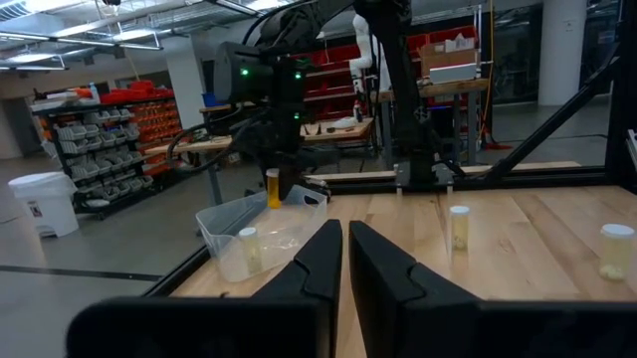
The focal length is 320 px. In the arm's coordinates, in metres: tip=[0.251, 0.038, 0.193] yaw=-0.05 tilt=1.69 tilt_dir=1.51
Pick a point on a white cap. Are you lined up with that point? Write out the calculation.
White cap: pixel (613, 230)
Going straight down, the gripper lands: below the picture
Gap right in the picture ~ 0.311 m
Gap up in the picture ~ 0.243 m
Picture right, in the arm's axes = (cos(yaw), sin(yaw)) = (cos(-0.05), sin(-0.05)) = (0.999, -0.050)
Picture up, in the arm's axes = (-sin(yaw), cos(yaw)) = (0.050, 0.999)
Move = gap right * picture right + gap up * picture up = 0.311 * (0.999, -0.050) + 0.243 * (0.050, 0.999) = (0.323, 0.227) m
New position = tip + move = (0.251, 0.038) + (0.323, 0.227) = (0.574, 0.265) m
Length of the move = sqrt(0.323**2 + 0.227**2) = 0.395 m
Lined up (within 0.02 m)? 0.395 >= 0.02, so no
